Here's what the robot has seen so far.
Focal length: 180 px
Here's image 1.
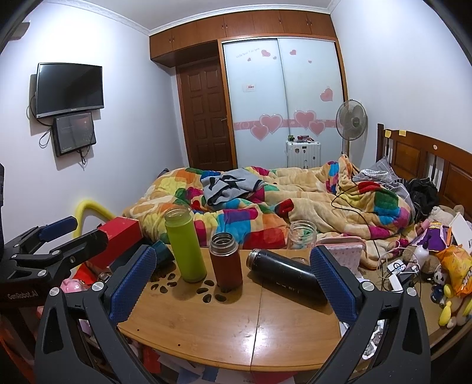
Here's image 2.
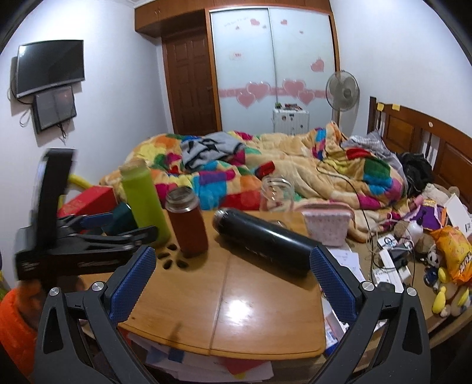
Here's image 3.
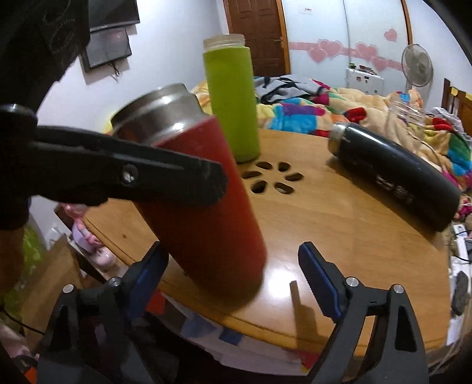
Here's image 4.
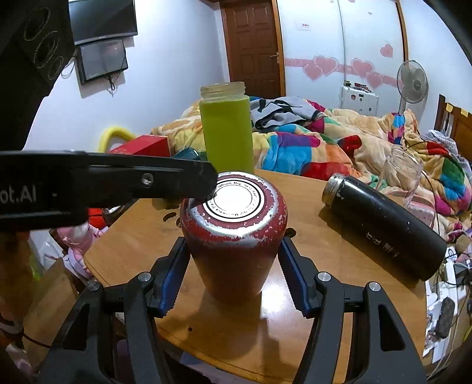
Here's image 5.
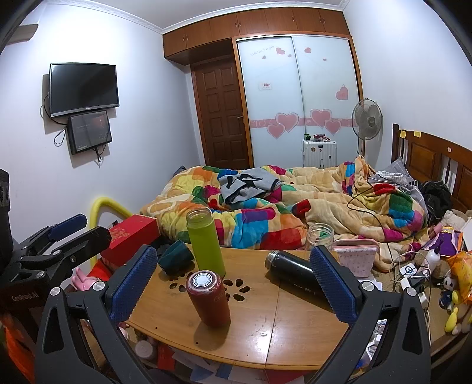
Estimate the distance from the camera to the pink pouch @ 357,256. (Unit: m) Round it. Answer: The camera is 0.5 m from the pink pouch @ 357,256.
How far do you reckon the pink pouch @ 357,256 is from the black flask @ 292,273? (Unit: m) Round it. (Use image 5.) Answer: The distance is about 0.3 m.
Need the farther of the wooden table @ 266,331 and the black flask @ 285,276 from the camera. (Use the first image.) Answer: That would be the black flask.
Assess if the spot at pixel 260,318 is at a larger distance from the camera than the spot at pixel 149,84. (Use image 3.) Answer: No.
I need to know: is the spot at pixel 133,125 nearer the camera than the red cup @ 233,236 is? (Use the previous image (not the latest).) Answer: No.
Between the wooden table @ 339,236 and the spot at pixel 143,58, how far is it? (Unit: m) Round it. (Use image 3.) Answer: ~1.8 m
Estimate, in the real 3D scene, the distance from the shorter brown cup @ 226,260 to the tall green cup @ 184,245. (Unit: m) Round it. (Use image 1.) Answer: About 0.1 m, straight-line.
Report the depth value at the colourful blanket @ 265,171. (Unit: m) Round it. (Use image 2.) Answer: Somewhere near 0.7 m.
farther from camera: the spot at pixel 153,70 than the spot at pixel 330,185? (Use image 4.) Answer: Yes.
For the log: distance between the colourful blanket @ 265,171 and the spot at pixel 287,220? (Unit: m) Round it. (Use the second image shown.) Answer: 0.4 m or so.
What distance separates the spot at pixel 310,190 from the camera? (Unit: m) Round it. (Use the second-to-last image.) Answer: The spot at pixel 310,190 sits about 0.3 m away.
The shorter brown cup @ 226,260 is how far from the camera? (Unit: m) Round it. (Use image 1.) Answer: The camera is 0.3 m from the shorter brown cup @ 226,260.
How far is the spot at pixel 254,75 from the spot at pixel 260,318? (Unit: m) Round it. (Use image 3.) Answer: Around 3.0 m, point to point.
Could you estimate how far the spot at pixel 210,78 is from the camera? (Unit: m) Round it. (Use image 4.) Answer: I'd estimate 2.1 m.
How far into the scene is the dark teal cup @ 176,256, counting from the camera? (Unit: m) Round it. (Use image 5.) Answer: 0.4 m from the camera.
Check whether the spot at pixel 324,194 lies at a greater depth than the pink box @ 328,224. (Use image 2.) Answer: Yes.
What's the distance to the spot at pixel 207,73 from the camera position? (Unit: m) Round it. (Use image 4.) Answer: Estimated at 2.0 m.
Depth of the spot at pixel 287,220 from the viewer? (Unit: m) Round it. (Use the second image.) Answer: Its depth is about 0.4 m.
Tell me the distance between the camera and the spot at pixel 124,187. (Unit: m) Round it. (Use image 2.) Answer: That's 0.3 m.
